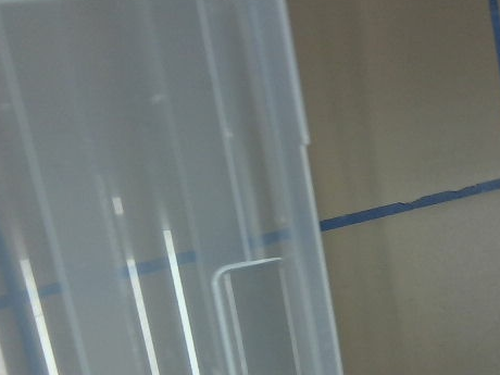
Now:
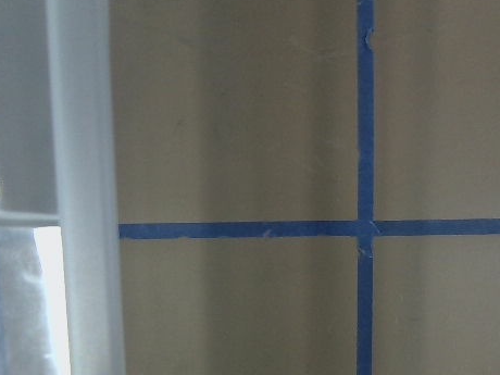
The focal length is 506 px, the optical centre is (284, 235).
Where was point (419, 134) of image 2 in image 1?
[321, 160]
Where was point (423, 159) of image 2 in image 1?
[328, 176]
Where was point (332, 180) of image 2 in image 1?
[270, 203]
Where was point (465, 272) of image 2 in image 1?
[370, 246]
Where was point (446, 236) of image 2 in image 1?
[353, 225]
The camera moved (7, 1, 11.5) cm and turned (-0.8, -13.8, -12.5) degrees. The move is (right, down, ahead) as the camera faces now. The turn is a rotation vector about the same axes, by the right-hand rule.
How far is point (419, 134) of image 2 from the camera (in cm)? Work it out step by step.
In image 1: (321, 160)
Lens distortion: small
With the camera's turn undone = (321, 160) rotated by (0.8, 13.8, 12.5) degrees = (465, 173)
Disparity in x = 465 - 419 = 46 px
Pixels from centre = 465 - 284 = 181 px
Depth = (focal length * move right - pixels from centre * move ahead) / disparity = (506 * 7 - 181 * 11.5) / 46 = (3542 - 2081.5) / 46 = 1460.5 / 46 = 31.8 cm
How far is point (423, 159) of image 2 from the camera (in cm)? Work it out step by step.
In image 1: (328, 176)
Lens distortion: small
With the camera's turn undone = (328, 176) rotated by (0.8, 13.8, 12.5) degrees = (469, 191)
Disparity in x = 469 - 423 = 46 px
Pixels from centre = 469 - 284 = 185 px
Depth = (focal length * move right - pixels from centre * move ahead) / disparity = (506 * 7 - 185 * 11.5) / 46 = (3542 - 2127.5) / 46 = 1414.5 / 46 = 30.8 cm
